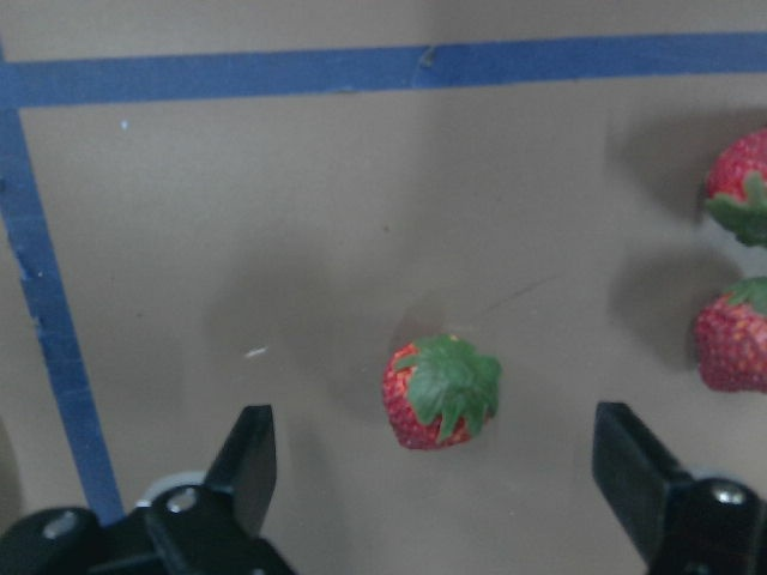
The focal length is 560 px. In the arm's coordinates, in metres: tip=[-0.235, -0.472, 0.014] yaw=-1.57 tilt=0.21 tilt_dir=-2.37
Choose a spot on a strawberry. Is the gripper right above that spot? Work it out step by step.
Strawberry: pixel (440, 386)
Where the gripper would land: (433, 422)
Error right in the image ≈ -0.001 m
Error up in the image ≈ 0.020 m
Image right, in the arm's axes = (cos(yaw), sin(yaw)) = (cos(-1.57), sin(-1.57)) = (0.001, -1.000)
Image up, in the arm's axes = (-sin(yaw), cos(yaw)) = (1.000, 0.001)
Move = error right × image right + error up × image up = -0.001 × (0.001, -1.000) + 0.020 × (1.000, 0.001) = (0.020, 0.001) m
Goal = tip + move = (-0.235, -0.472) + (0.020, 0.001) = (-0.215, -0.471) m
Distance to move = √(0.020² + 0.001²) = 0.02002 m
Lined up (within 0.02 m)? 0.02002 ≥ 0.02, so no
